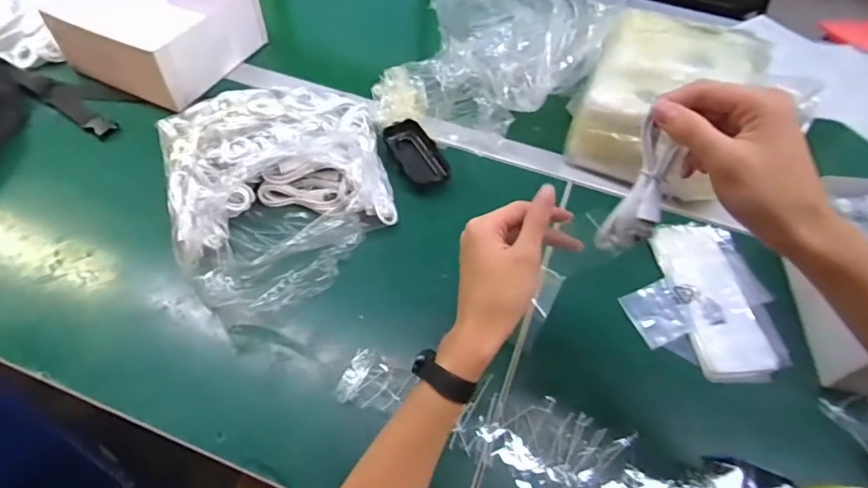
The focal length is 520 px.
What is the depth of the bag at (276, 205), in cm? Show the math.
Endpoints: (166, 205), (395, 205)
Real size ≈ 26.0 cm
Size in pixels = 395 − 166 = 229 px
Distance from the camera = focal length × real size ÷ size in pixels = 520 × 26.0 ÷ 229 = 59.0 cm
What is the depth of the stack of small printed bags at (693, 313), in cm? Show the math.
Endpoints: (662, 225), (766, 382)
Real size ≈ 20.1 cm
Size in pixels = √((766 − 662)² + (382 − 225)²) = 188 px
Distance from the camera = focal length × real size ÷ size in pixels = 520 × 20.1 ÷ 188 = 55.6 cm
